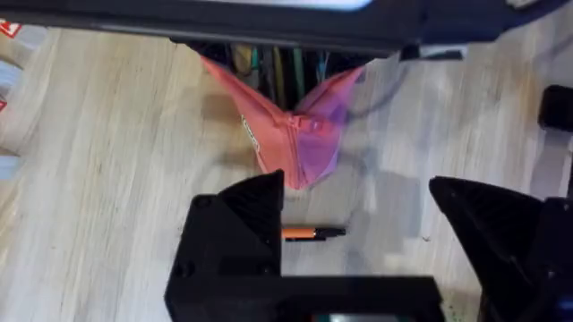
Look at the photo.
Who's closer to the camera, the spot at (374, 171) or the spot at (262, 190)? spot at (262, 190)
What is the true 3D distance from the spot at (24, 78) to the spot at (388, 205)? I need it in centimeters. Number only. 43.9
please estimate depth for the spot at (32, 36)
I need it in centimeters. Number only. 36.8
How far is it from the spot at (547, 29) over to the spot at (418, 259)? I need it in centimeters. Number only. 29.3
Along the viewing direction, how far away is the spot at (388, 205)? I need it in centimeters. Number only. 35.3
